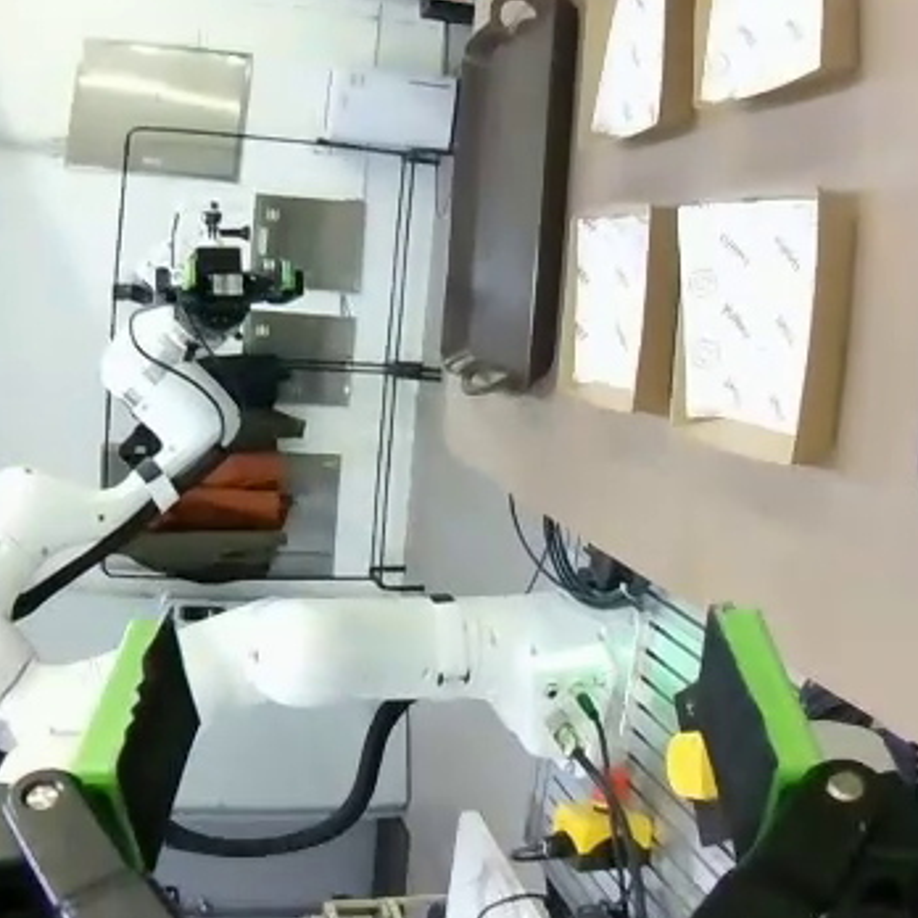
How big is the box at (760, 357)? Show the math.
Real size ≈ 14.5 cm
Endpoints: (756, 456), (768, 198)
Apparent size = √((768 - 756)² + (456 - 198)²) = 258 px
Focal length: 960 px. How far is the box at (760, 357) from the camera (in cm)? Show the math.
Distance from the camera = focal length · real size / apparent size = 960 · 14.5 / 258 = 54.0 cm
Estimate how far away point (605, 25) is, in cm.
77.1
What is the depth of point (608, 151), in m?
0.75
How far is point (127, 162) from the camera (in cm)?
406.7
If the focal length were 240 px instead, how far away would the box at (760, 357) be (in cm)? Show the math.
Distance from the camera = focal length · real size / apparent size = 240 · 14.5 / 258 = 13.5 cm
